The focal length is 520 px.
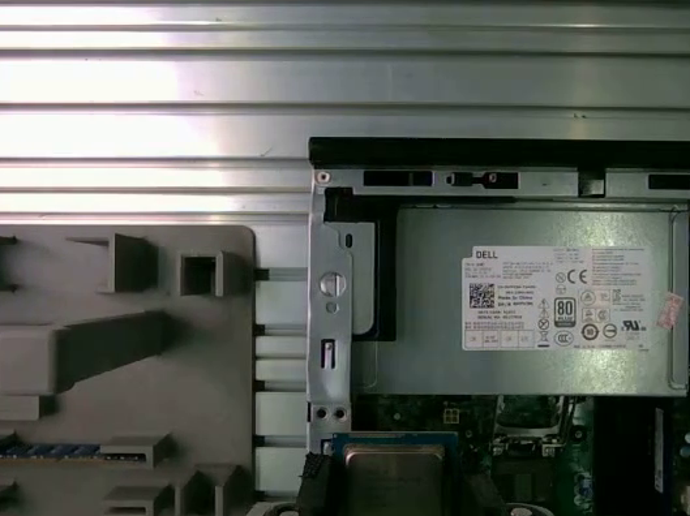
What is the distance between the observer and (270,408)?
0.368m

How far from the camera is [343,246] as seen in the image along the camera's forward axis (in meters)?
0.199

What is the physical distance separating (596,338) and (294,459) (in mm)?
239

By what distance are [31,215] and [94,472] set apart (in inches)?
7.51

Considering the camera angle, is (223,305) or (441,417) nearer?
(441,417)

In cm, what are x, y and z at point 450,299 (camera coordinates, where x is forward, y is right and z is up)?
(20.9, 4.3, -1.7)

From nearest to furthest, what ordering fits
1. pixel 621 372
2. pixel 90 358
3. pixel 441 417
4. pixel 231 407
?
pixel 621 372
pixel 90 358
pixel 441 417
pixel 231 407

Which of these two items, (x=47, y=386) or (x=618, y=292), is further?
(x=47, y=386)

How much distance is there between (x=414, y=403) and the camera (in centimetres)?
34.7

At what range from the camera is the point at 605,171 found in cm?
19.7

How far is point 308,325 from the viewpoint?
0.198 meters

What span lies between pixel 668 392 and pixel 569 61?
0.260 metres

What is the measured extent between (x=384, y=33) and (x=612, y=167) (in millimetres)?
233

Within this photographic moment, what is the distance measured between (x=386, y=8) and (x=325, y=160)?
0.231m

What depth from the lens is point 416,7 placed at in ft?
1.234

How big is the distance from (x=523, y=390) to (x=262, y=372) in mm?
212

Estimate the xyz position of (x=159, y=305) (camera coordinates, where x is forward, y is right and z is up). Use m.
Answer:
(0.369, -0.131, -0.034)

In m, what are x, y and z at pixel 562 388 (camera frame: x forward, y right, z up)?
(0.205, 0.089, -0.054)

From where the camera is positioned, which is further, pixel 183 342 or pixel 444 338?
pixel 183 342

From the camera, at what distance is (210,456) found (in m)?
0.363

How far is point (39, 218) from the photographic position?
0.383m

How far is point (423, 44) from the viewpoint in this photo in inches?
14.76

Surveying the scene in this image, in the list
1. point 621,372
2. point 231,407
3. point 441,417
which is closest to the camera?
point 621,372
